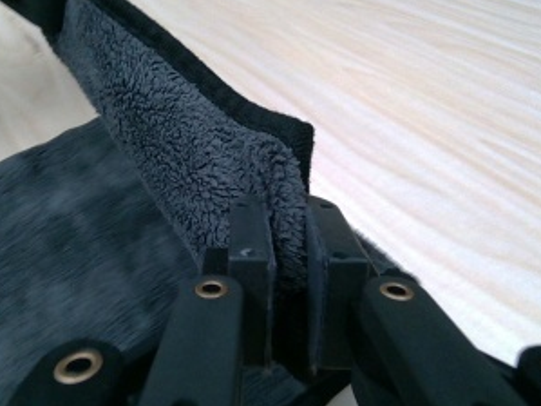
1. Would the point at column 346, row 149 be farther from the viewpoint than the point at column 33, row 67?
no
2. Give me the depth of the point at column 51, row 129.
24.3 centimetres
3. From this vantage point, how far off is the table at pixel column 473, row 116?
23.5 centimetres
